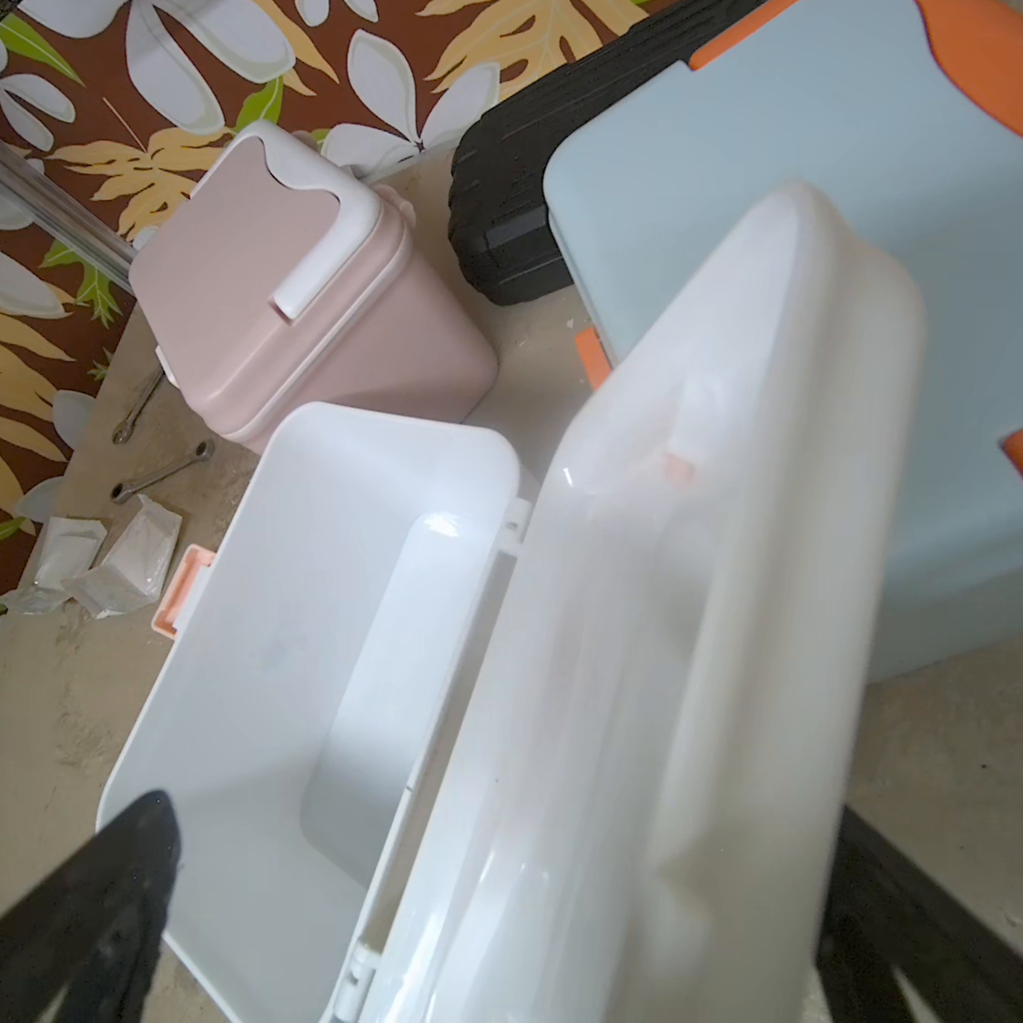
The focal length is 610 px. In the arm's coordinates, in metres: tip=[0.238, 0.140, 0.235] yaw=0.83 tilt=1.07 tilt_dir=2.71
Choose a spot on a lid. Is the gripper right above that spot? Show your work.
Lid: pixel (237, 269)
Spot straight below the gripper: (622, 839)
Error right in the image ≈ -0.199 m
Error up in the image ≈ 0.276 m
Image right, in the arm's axes = (cos(yaw), sin(yaw)) = (cos(0.83), sin(0.83)) = (0.675, 0.738)
Image up, in the arm's axes = (-sin(yaw), cos(yaw)) = (-0.738, 0.675)
Move = error right * image right + error up * image up = -0.199 * (0.675, 0.738) + 0.276 * (-0.738, 0.675) = (-0.338, 0.039) m
Goal = tip + move = (0.238, 0.140) + (-0.338, 0.039) = (-0.100, 0.179) m
Length of the move = sqrt((-0.338)^2 + 0.039^2) = 0.340 m
Lined up (within 0.02 m)? 0.340 >= 0.02, so no
